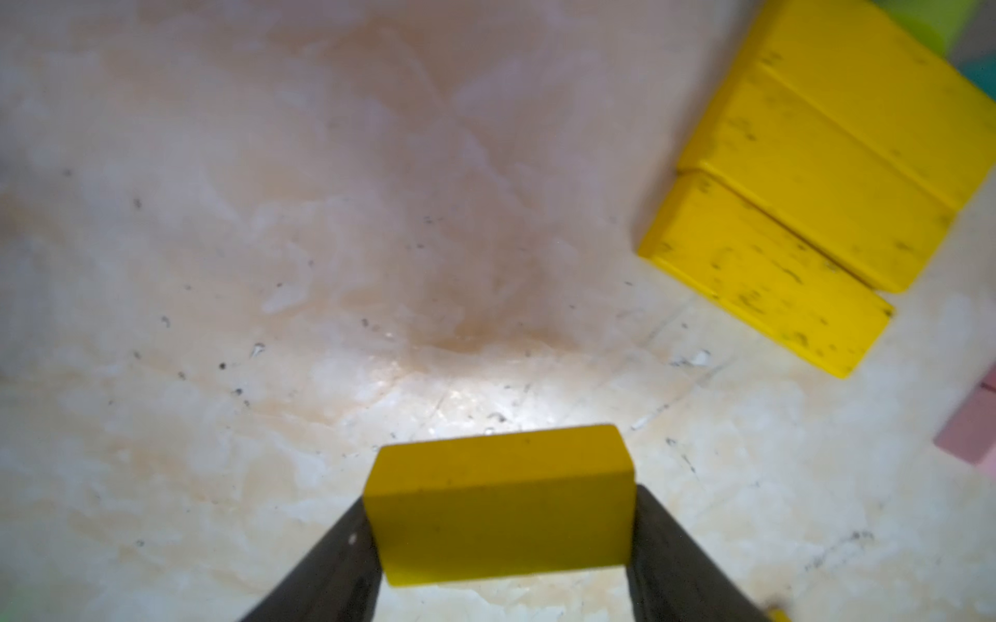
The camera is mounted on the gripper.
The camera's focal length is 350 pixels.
longest side of the yellow block at (506, 504) - 6.0 centimetres.
measured depth of the yellow block at (506, 504) - 7.8 centimetres.
